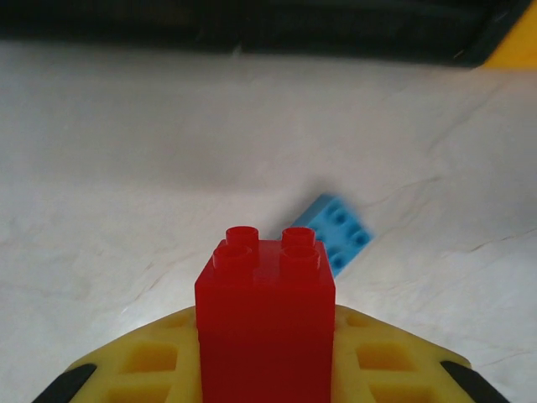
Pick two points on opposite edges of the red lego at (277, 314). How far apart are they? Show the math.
True span: about 3.1 cm
Endpoints: (196, 314), (334, 314)
Span in the image = 334 - 196 = 138 px
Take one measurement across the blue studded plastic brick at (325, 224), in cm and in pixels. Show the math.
True span: about 3.5 cm
Endpoints: (309, 207), (355, 256)
Span in the image = sqrt((355 - 309)^2 + (256 - 207)^2) = 67 px
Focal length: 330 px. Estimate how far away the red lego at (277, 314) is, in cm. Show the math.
Depth = focal length * true span / span in the image = 330 * 3.1 / 138 = 7.4 cm
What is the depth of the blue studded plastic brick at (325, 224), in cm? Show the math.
Depth = focal length * true span / span in the image = 330 * 3.5 / 67 = 17.2 cm
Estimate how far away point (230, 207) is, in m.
0.177
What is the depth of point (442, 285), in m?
0.206
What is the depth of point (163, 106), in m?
0.166
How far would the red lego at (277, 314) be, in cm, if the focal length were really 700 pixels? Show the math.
Depth = focal length * true span / span in the image = 700 * 3.1 / 138 = 15.7 cm
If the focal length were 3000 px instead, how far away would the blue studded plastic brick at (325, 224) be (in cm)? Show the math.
Depth = focal length * true span / span in the image = 3000 * 3.5 / 67 = 156.7 cm
